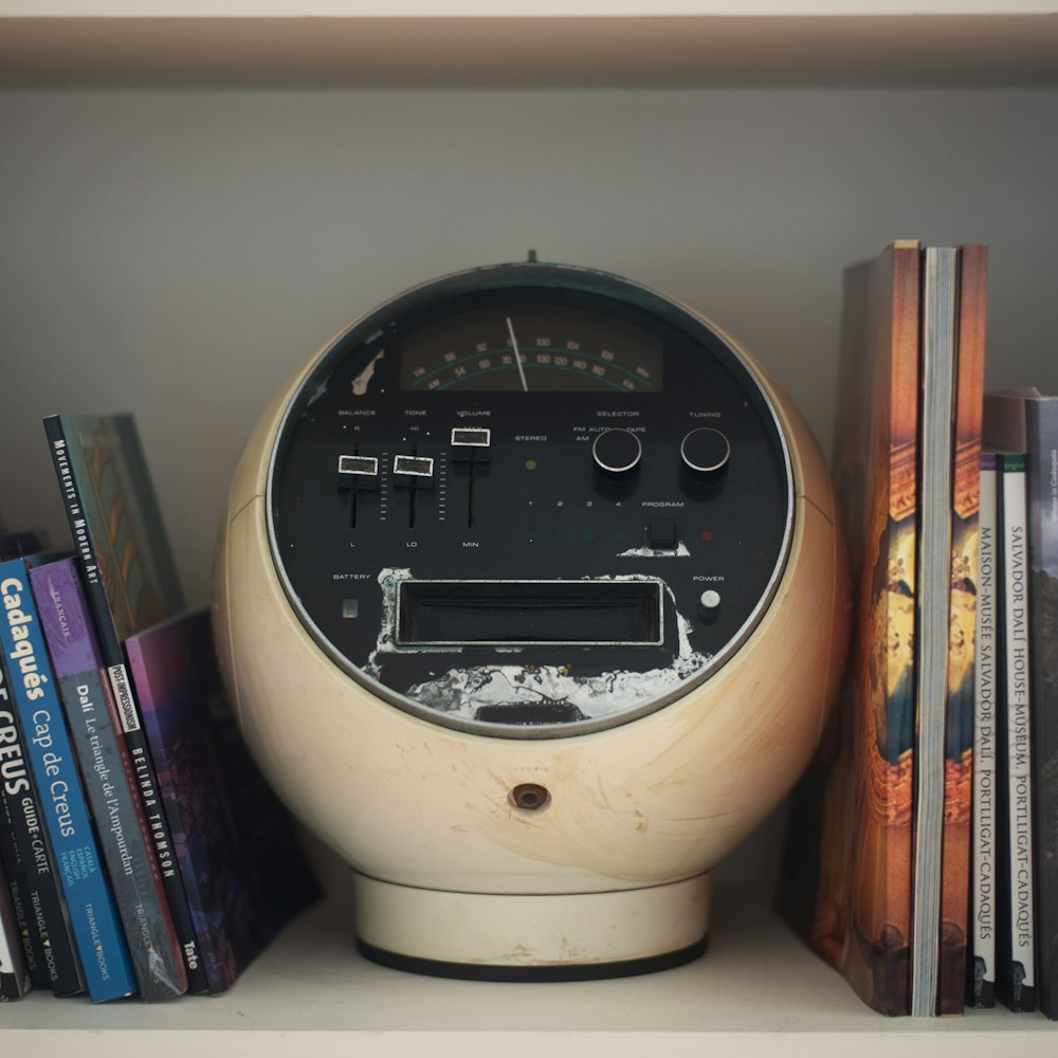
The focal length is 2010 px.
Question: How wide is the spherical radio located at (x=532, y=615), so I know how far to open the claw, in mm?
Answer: approx. 259mm

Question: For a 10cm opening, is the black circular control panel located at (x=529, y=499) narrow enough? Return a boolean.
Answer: false

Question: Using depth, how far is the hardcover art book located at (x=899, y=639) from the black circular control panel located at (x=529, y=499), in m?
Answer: approx. 0.163m

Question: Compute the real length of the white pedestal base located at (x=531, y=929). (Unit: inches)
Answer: approx. 5.7in

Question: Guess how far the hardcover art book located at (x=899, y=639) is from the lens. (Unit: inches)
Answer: approx. 31.0in

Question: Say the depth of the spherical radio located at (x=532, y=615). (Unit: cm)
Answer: approx. 81.9cm

